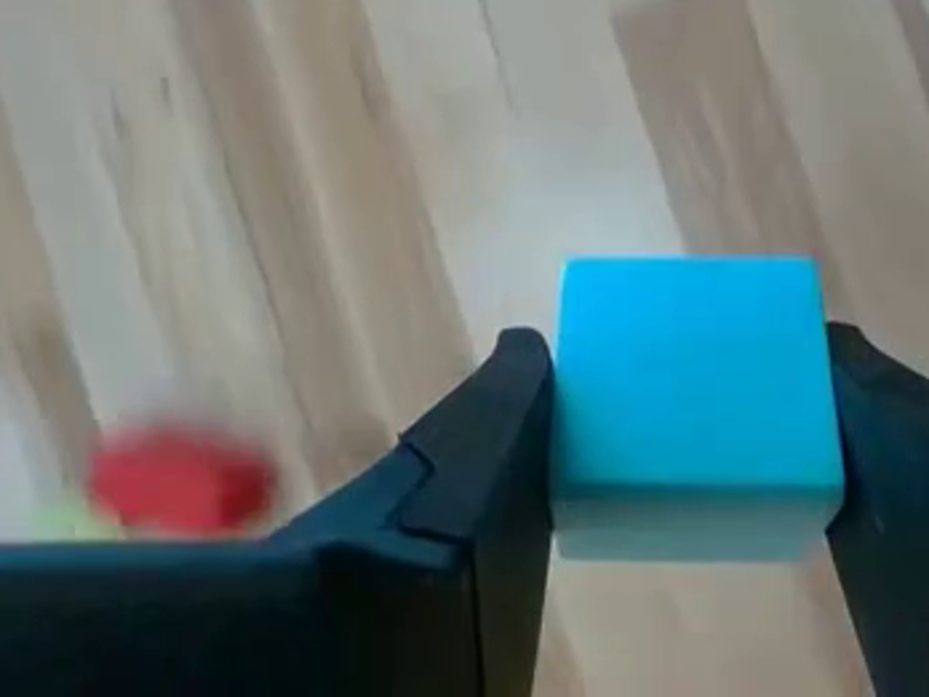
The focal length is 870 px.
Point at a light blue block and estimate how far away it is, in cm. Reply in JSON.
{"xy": [698, 452], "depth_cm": 8.8}
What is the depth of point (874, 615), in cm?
8.3
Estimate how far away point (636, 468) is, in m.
0.087
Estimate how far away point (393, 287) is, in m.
0.331
